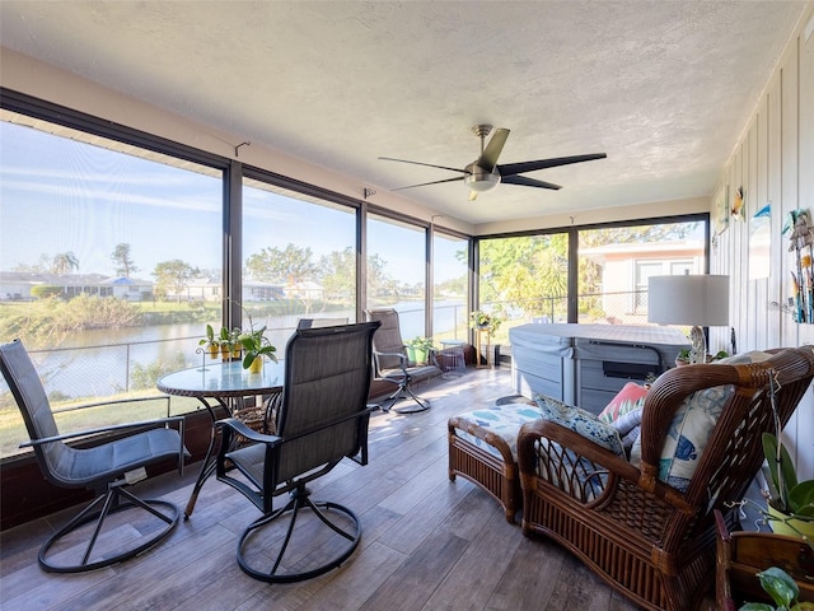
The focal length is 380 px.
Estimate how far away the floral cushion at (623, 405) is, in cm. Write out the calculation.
Opposite edges: (643, 384), (608, 423)
True size ≈ 29.3 cm
Size in the image = sqrt((643 - 608)^2 + (423 - 384)^2) = 52 px
Distance = focal length * true size / size in the image = 380 * 29.3 / 52 = 214.1 cm
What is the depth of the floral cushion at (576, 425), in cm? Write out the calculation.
Opposite edges: (534, 399), (622, 443)
True size ≈ 42.3 cm
Size in the image = sqrt((622 - 534)^2 + (443 - 399)^2) = 98 px
Distance = focal length * true size / size in the image = 380 * 42.3 / 98 = 164.0 cm
